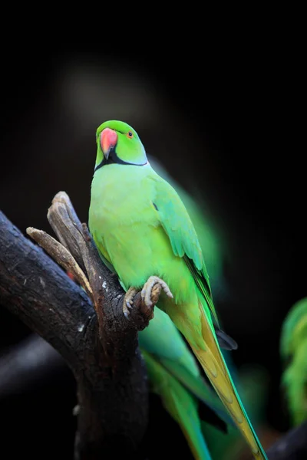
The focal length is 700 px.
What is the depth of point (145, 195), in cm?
64.0
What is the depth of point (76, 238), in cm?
69.3
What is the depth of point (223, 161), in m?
0.93
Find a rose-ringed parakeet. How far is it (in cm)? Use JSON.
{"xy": [158, 254], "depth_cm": 63.9}
